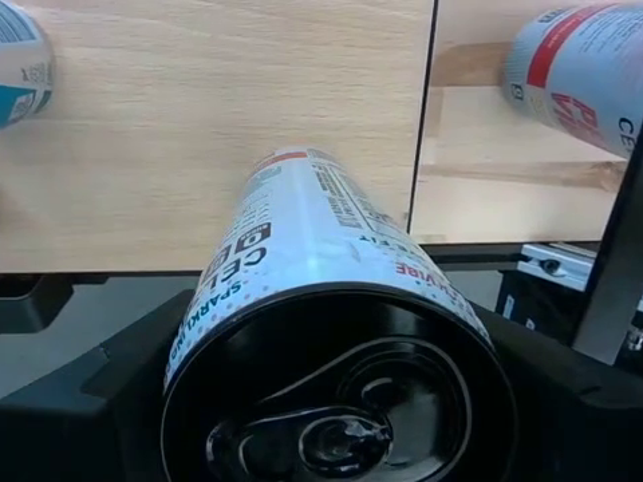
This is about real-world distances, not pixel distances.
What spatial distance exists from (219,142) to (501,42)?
16.1 cm

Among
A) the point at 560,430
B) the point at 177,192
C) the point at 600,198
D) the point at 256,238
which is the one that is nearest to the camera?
the point at 560,430

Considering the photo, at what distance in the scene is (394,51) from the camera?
19.5cm

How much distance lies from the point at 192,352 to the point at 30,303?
0.219 metres

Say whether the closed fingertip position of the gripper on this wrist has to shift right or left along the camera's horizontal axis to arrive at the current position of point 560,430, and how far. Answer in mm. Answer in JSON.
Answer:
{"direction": "right", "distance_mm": 34}

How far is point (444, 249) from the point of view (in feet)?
0.969

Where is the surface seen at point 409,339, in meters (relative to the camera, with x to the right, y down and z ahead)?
(0.014, 0.016, 0.070)

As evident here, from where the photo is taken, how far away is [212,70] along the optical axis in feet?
0.621

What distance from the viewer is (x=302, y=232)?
87 mm

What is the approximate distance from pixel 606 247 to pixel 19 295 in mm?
263

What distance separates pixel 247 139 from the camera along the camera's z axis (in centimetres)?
20.6

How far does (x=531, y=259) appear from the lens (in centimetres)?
30.9

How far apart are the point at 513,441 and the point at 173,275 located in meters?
0.210

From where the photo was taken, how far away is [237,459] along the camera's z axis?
0.069 metres

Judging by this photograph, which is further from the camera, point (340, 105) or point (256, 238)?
point (340, 105)

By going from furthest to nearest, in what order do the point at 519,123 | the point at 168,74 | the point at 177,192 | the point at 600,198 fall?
the point at 600,198 > the point at 519,123 > the point at 177,192 > the point at 168,74

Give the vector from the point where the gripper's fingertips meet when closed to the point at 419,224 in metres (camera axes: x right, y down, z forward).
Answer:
(0.063, -0.030, 0.179)

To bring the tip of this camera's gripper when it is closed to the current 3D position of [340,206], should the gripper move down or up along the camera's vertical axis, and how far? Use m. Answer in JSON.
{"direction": "up", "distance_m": 0.027}

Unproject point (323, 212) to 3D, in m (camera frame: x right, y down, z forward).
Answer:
(0.000, -0.007, 0.100)

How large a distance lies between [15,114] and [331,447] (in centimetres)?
17.3

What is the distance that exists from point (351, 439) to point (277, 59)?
16.6 centimetres

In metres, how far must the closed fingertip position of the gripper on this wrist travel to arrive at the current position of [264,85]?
0.126

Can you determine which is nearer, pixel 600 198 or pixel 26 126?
pixel 26 126

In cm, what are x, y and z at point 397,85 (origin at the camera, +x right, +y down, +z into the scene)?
(3.4, -7.1, 20.2)

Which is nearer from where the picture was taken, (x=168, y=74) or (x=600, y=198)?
(x=168, y=74)

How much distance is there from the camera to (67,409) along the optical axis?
0.049 m

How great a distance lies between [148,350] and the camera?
2.77 inches
